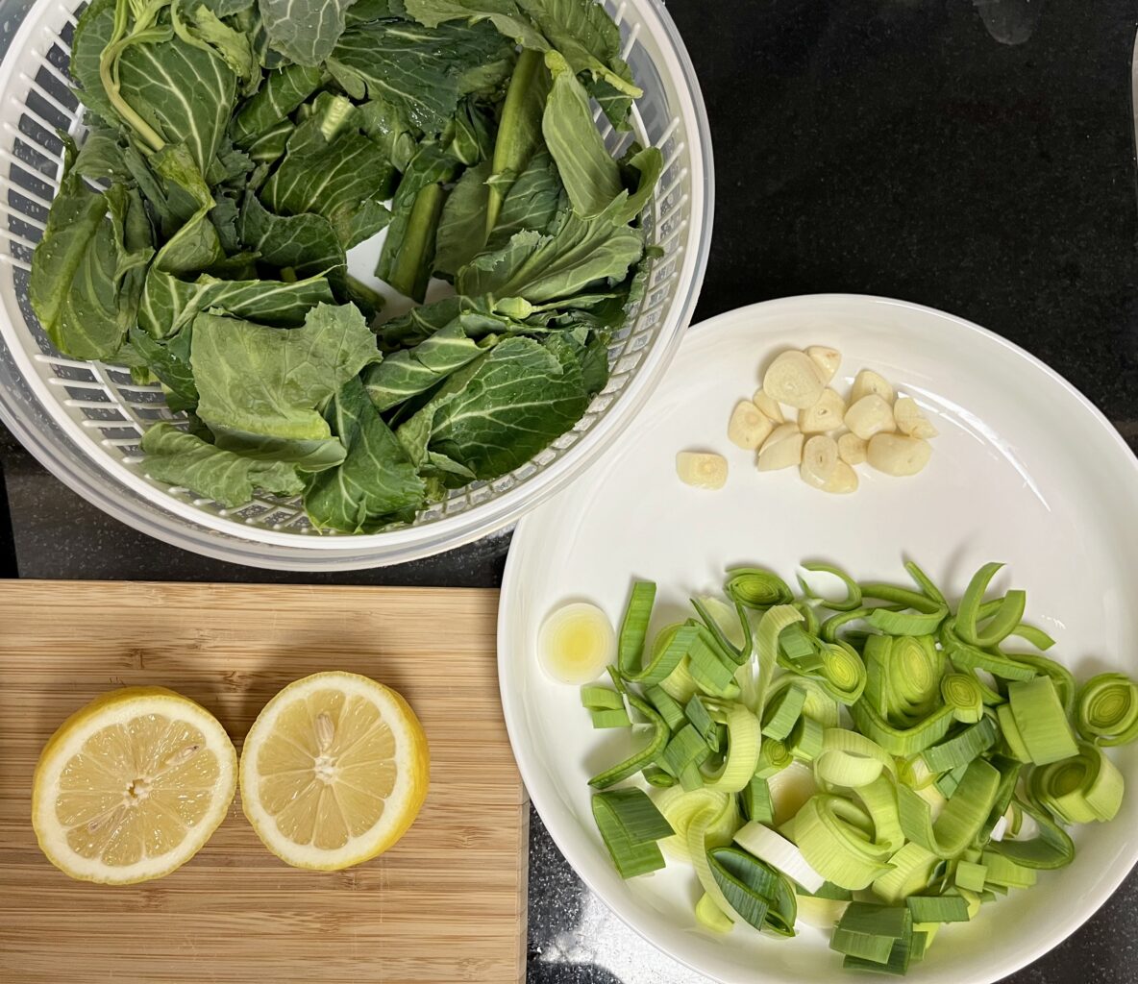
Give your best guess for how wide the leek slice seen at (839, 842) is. 3.3 centimetres
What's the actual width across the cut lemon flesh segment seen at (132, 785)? 5.9 centimetres
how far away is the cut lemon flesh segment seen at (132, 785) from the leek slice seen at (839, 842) 22.6 centimetres
